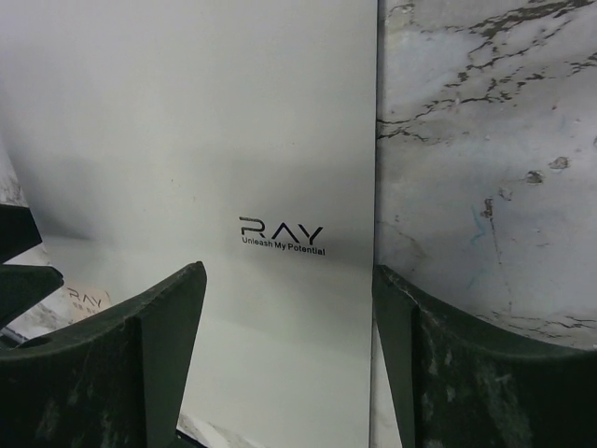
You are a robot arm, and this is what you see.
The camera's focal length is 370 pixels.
Operator: Does point (400,125) or point (122,222) sit farther from the camera?
Robot: Point (122,222) is further away.
Operator: Depth-wise, point (583,108) or point (298,190): which comes first?
Robot: Point (583,108) is the nearer one.
Operator: From this vantage point, how far off is point (230,68) in metres?
Robot: Close to 0.142 m.
Operator: Where along the depth axis is point (113,34), counting from the camera in metres?
Robot: Somewhere near 0.163 m.
Operator: What's the range from the camera to point (292,245) in metres?
Robot: The camera is 0.166 m from point (292,245).
Operator: How far do you reckon point (122,222) is from point (292,245) in metres?
Robot: It's about 0.117 m.
Operator: If you stretched a string from point (113,34) straight to point (230,68), how long would it be in metres?
Robot: I'd say 0.066 m.
Operator: How far is point (583,108) to point (298,190) in metres?
Robot: 0.096 m or so.
